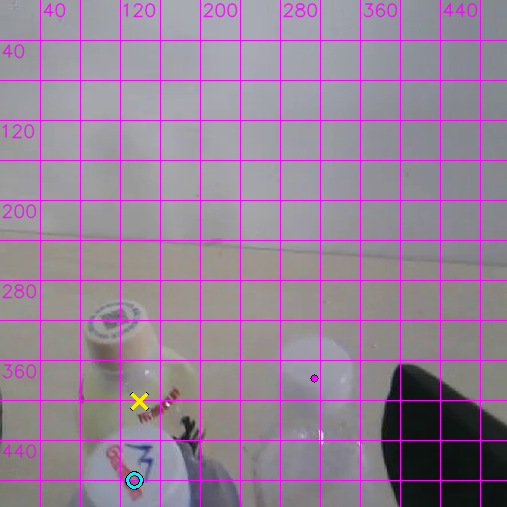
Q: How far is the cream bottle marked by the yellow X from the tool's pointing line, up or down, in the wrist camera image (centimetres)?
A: 8.4 centimeters down.
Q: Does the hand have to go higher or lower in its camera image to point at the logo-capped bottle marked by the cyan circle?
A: Down.
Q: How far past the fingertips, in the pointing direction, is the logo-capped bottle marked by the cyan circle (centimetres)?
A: 3.7 centimeters.
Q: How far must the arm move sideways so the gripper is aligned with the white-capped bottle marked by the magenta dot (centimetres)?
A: 4.8 centimeters to the right.
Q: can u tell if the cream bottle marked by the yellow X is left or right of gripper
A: Left.
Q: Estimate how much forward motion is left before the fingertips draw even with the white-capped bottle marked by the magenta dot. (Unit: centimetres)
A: 9.6 centimeters.
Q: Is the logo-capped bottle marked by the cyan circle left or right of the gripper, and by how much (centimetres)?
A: 1.9 centimeters to the left.
